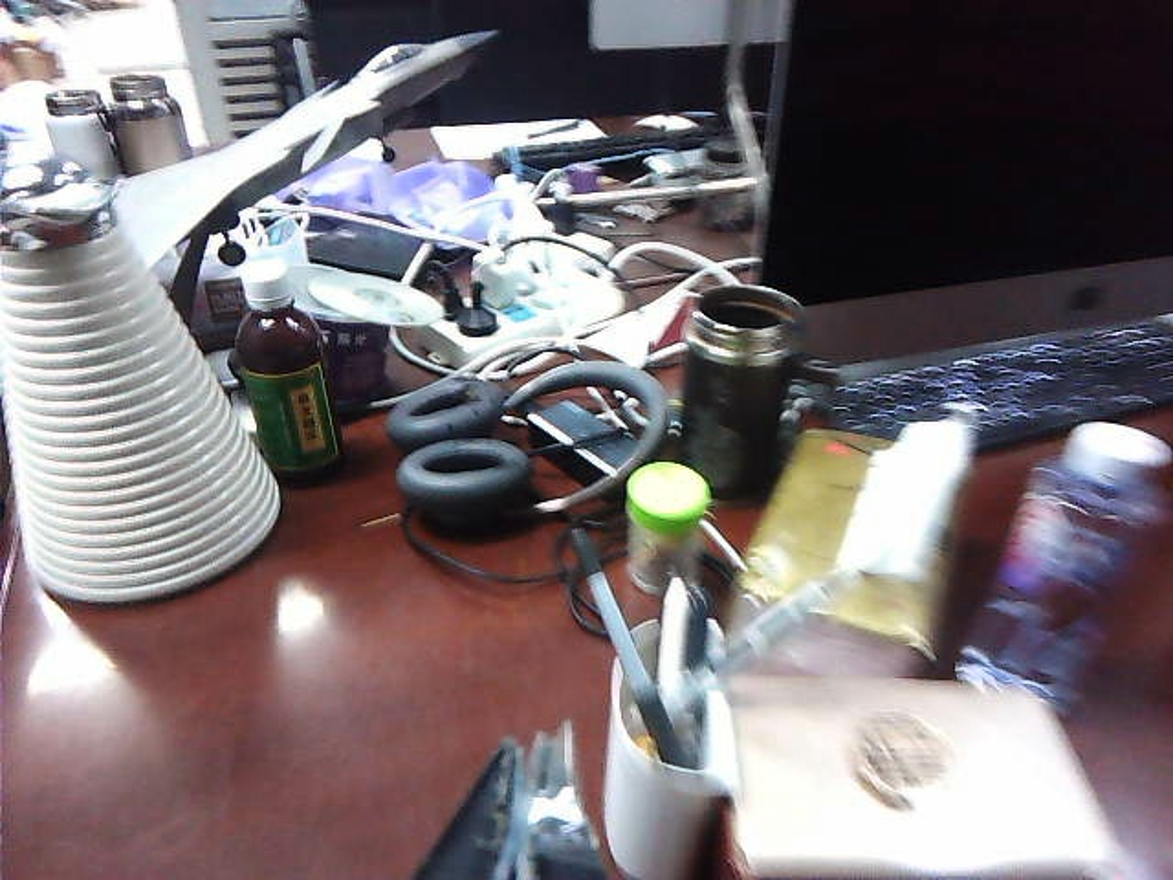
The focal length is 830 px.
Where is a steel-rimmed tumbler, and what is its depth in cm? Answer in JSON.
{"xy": [737, 389], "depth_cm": 58.5}
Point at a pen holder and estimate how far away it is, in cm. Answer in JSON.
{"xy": [660, 791], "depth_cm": 36.7}
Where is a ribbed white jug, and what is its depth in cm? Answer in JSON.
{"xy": [110, 431], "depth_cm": 52.1}
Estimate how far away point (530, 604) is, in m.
0.564
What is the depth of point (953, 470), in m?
0.450
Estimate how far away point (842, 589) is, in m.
0.449
